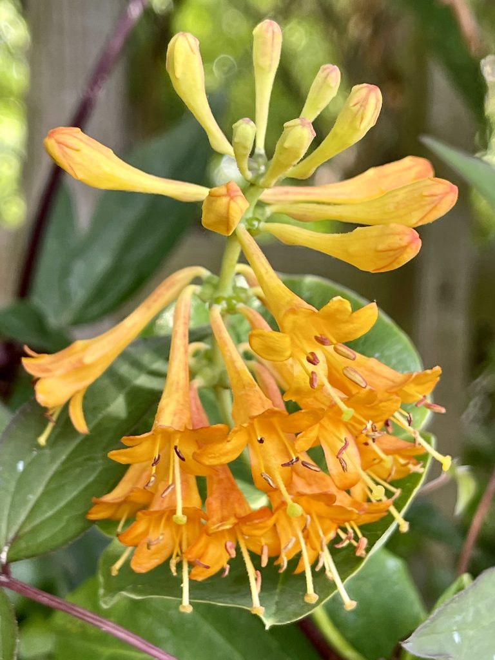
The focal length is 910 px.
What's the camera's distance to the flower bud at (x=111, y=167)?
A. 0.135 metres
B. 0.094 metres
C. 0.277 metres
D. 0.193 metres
A.

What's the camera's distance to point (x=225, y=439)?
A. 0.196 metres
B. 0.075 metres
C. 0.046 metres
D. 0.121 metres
D.

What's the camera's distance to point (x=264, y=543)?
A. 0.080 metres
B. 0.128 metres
B.

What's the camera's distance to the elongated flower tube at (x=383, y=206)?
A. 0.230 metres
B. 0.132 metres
B.

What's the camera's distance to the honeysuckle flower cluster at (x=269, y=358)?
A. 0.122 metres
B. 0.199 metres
A.

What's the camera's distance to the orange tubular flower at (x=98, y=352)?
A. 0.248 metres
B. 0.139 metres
B.

